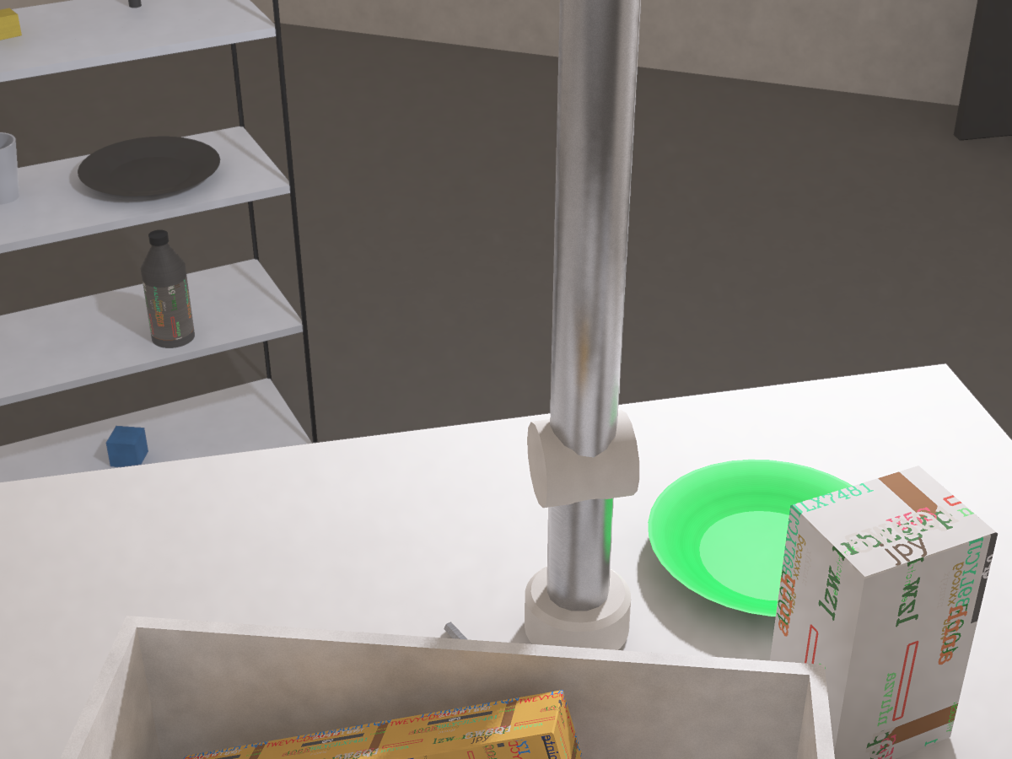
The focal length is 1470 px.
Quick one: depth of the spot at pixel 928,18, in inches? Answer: The spot at pixel 928,18 sits about 149.0 inches away.
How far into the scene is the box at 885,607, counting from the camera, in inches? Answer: About 31.4 inches from the camera.
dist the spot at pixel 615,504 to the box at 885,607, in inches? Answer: ~12.5 inches
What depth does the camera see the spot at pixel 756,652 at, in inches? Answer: 37.7 inches from the camera.
